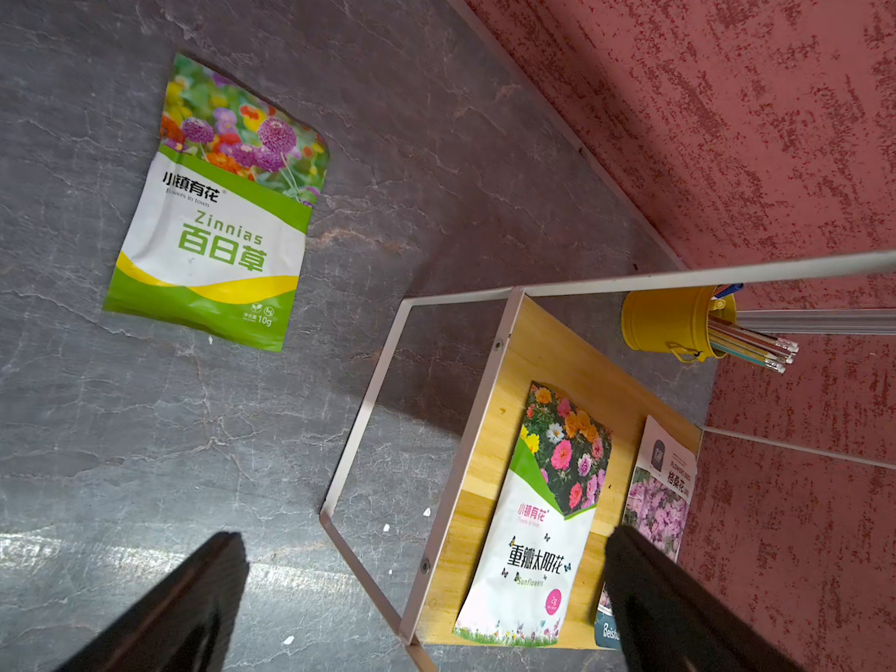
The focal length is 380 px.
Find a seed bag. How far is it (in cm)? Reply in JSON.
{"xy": [213, 248], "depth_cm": 28.1}
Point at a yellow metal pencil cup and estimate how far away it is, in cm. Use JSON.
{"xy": [665, 316], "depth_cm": 52.6}
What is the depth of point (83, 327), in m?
0.25
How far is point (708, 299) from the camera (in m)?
0.49
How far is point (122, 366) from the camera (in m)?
0.26
